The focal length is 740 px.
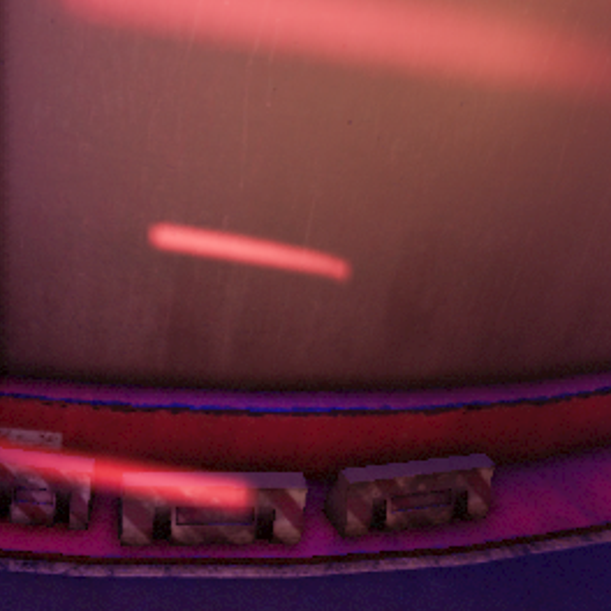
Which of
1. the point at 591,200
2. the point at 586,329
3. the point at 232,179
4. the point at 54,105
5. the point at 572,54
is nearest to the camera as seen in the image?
the point at 54,105

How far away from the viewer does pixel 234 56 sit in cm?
914

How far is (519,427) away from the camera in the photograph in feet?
42.3

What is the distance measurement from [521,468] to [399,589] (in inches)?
160

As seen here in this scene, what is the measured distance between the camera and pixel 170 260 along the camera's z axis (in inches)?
395

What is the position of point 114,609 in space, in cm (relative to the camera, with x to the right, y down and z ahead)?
(-233, 371, 857)

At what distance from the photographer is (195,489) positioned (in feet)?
31.1

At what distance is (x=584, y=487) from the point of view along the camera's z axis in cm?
1301

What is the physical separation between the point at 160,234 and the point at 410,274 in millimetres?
3769

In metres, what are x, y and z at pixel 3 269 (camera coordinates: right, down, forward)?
(-4.12, -0.48, 9.61)

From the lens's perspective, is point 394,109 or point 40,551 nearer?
point 40,551

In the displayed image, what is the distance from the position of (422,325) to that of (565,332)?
2973 millimetres

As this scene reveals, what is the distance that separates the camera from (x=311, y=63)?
9425mm

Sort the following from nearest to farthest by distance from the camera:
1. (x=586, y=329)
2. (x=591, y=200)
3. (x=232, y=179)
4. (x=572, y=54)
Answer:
(x=232, y=179) < (x=572, y=54) < (x=591, y=200) < (x=586, y=329)

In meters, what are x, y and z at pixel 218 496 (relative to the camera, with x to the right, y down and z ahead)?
(-1.18, 2.55, 9.63)

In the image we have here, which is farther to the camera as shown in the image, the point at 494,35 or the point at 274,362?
the point at 274,362

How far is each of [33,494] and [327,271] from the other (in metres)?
5.09

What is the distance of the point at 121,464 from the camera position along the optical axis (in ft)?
34.6

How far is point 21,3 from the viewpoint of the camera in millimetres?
8371

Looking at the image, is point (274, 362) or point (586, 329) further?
point (586, 329)

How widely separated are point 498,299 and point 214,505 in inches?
220

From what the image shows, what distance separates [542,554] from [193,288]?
6455 millimetres

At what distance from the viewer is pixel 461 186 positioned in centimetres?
1092
